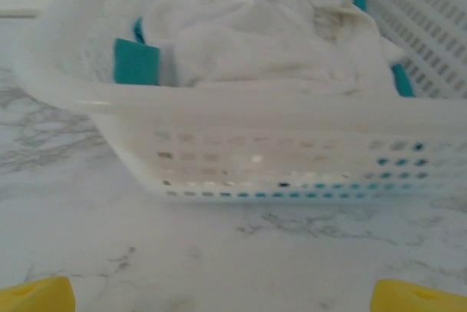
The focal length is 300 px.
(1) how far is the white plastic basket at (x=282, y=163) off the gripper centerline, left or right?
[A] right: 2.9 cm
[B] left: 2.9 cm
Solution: [A]
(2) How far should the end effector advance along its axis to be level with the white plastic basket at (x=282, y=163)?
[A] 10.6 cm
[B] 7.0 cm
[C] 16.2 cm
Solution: [B]
